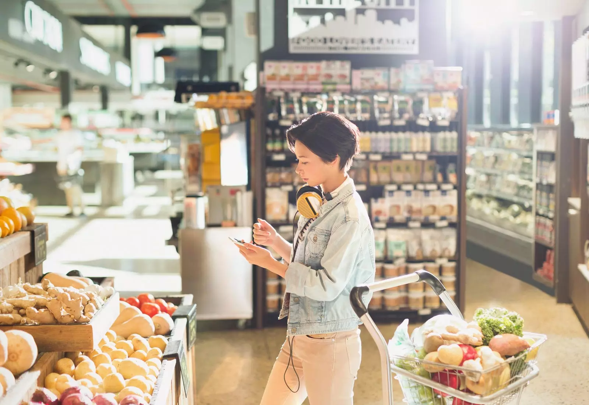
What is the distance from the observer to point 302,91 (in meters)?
5.66

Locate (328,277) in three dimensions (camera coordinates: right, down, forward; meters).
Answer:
(0.12, 0.26, 2.20)

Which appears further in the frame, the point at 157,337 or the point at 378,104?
the point at 378,104

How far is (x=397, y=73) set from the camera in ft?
19.1

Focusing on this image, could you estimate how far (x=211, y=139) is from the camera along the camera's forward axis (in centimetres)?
579

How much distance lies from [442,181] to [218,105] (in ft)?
7.14

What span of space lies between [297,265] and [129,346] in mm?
1125

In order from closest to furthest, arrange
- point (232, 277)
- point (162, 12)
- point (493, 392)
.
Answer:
point (493, 392), point (232, 277), point (162, 12)

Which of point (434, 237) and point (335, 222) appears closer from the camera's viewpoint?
point (335, 222)

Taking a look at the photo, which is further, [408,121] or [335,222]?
[408,121]

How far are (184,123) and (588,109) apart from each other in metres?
26.0

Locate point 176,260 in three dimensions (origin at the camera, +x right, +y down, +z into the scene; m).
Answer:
(-1.64, 0.80, 8.80)

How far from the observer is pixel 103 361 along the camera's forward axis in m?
2.72

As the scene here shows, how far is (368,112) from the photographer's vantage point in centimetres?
569

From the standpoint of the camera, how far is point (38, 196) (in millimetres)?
15711

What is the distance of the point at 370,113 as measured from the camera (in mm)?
5750

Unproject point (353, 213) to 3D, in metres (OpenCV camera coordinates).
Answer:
(0.21, 0.04, 2.25)

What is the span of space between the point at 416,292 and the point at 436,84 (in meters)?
1.92

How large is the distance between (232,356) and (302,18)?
318 centimetres

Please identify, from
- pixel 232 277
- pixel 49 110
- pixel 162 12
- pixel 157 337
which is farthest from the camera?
pixel 49 110

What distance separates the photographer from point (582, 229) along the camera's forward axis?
6.02 meters

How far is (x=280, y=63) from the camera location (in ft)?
18.5

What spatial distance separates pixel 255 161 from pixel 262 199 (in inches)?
13.6
